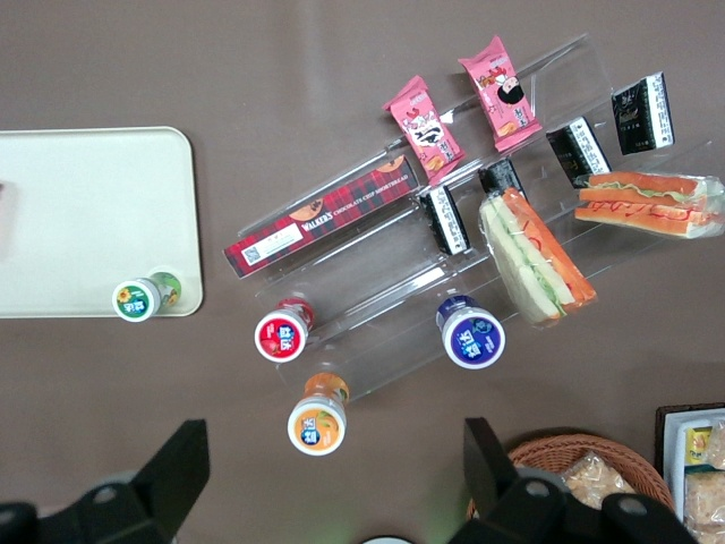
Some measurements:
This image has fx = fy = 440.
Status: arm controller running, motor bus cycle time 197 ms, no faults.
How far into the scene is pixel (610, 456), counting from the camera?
61.5 cm

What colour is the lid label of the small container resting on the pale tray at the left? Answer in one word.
Green

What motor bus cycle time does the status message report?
The reported motor bus cycle time is 197 ms.

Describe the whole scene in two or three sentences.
A clear plastic tiered stand sits at an angle on a greyish-brown surface, holding packaged sandwiches, a long red checked box, pink packets, dark packages with barcodes and small capped containers. A pale tray is at the left, and a woven basket is at the lower right. Black gripper parts show along the bottom edge.

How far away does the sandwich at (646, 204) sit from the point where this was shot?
38.9 cm

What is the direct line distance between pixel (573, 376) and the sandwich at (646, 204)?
33.8 cm

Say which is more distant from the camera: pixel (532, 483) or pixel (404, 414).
pixel (404, 414)

